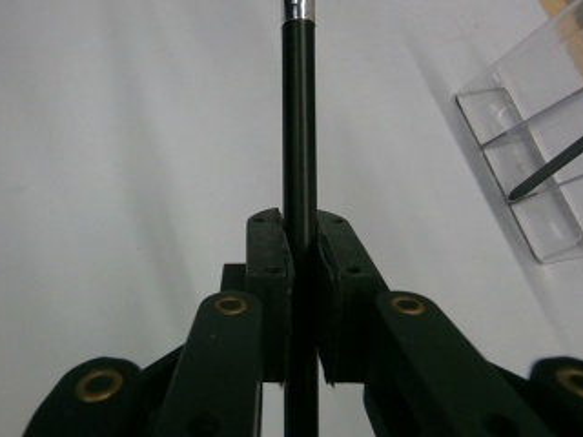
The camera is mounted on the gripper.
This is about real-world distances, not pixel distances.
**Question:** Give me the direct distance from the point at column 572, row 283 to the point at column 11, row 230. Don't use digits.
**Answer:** thirty-two centimetres

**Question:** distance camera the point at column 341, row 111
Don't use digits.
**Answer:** twenty-four centimetres

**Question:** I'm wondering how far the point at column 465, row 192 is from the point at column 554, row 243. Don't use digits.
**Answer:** six centimetres

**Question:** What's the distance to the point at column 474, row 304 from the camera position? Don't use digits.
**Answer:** twenty-three centimetres

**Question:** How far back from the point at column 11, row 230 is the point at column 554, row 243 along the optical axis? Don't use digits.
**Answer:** ten centimetres

